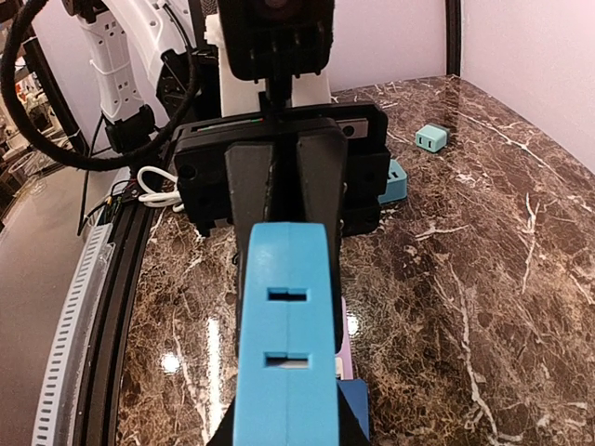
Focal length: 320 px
**Question:** What's the offset between my fingertips and the teal plug block at 432,138, per axis of my own frame?
**Answer:** 8.5 inches to the right, 0.6 inches up and 15.3 inches forward, relative to the hand.

